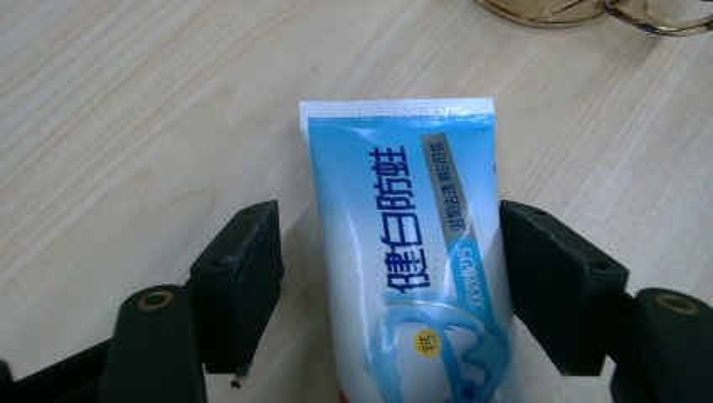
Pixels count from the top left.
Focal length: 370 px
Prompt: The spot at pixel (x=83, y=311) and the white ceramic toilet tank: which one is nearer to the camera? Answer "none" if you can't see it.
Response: none

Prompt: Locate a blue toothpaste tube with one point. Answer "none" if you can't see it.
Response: (x=412, y=261)

